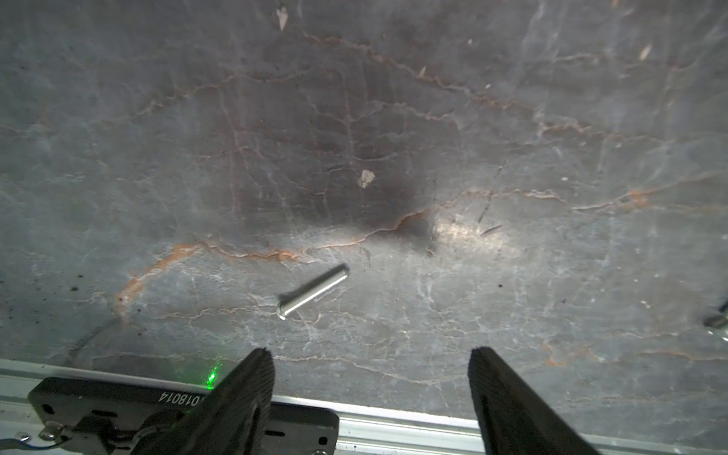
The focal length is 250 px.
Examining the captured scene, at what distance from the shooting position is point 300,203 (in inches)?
4.33

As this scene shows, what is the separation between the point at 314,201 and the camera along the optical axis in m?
0.110

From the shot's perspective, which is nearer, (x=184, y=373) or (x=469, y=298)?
(x=469, y=298)

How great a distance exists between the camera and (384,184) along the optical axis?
106 mm

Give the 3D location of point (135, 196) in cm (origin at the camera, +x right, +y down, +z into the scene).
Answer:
(-9.9, -1.0, 10.8)

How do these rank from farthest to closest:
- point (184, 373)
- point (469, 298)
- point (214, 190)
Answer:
point (184, 373) → point (469, 298) → point (214, 190)

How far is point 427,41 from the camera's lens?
85 millimetres

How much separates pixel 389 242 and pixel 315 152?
50 mm

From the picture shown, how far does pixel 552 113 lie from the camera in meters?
0.095

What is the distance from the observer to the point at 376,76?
0.293 ft

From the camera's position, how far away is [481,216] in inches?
4.42

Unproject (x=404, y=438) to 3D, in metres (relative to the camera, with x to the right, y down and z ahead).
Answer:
(0.028, 0.154, 0.190)

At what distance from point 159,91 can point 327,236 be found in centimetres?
8.0

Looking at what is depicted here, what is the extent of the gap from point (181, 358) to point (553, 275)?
0.699 feet

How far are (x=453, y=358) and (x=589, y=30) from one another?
15.3 cm

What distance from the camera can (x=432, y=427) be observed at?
182 mm

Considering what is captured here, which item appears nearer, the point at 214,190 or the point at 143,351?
the point at 214,190

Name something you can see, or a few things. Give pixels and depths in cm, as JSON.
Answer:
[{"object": "metal rail", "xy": [394, 425], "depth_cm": 18.3}, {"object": "single screw", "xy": [313, 292], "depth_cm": 12.8}]
